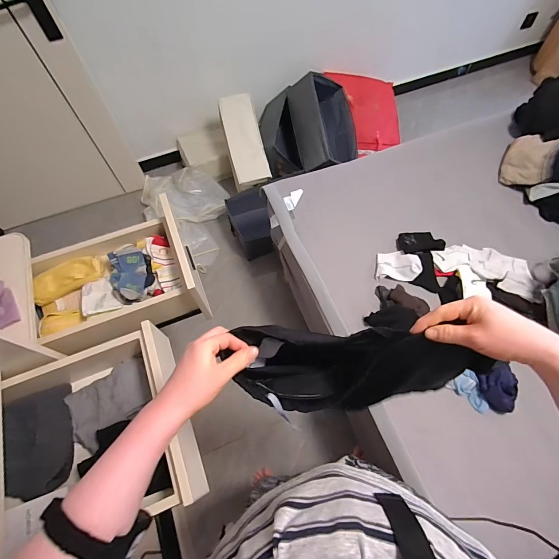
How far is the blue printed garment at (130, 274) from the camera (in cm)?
88.7
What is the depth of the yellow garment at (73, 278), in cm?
89.9
